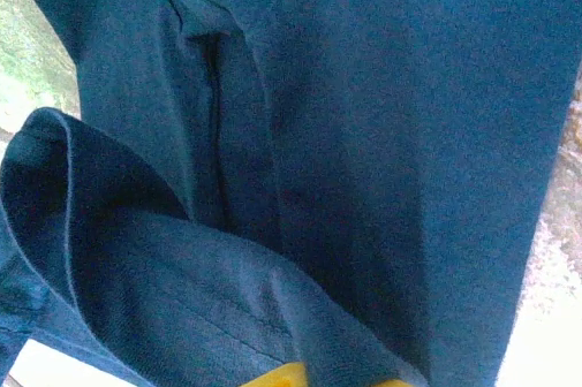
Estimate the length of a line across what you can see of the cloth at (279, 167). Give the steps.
Real size: about 15.5 cm
Edges: (5, 158), (548, 177)
Size in pixels = sqrt((548 - 5)^2 + (177 - 158)^2) = 543 px
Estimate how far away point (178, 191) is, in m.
0.20
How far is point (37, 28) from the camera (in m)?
0.24
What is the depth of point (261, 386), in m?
0.08
